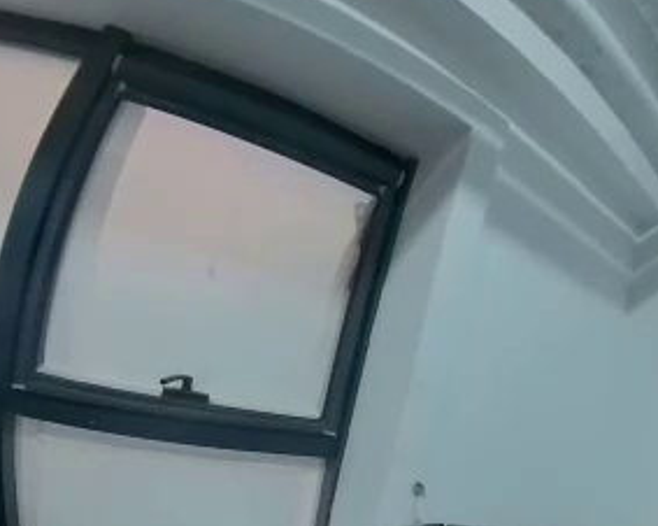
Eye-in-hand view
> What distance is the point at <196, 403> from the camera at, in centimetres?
90.3 cm
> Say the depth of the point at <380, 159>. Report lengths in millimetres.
1089 mm
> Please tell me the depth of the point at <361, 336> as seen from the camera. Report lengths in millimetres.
1015 mm
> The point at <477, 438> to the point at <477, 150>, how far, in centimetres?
79.6 cm
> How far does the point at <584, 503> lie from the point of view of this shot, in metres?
0.931 m
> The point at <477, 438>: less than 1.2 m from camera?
yes
